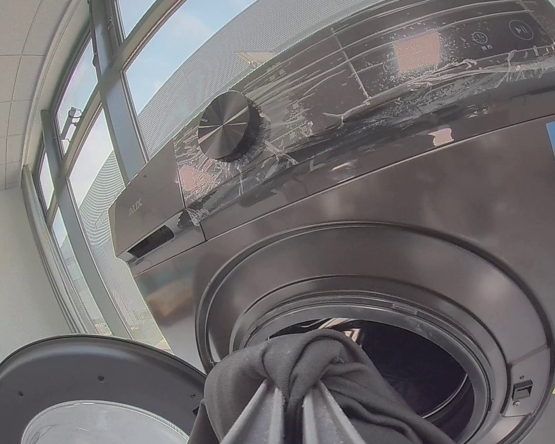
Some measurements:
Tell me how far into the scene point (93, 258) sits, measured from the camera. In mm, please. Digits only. 1960
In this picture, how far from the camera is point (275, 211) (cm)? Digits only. 19.7
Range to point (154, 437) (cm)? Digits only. 21.5
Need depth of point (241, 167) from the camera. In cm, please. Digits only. 19.4
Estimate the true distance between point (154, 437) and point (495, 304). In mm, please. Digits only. 432
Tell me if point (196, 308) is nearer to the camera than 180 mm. no
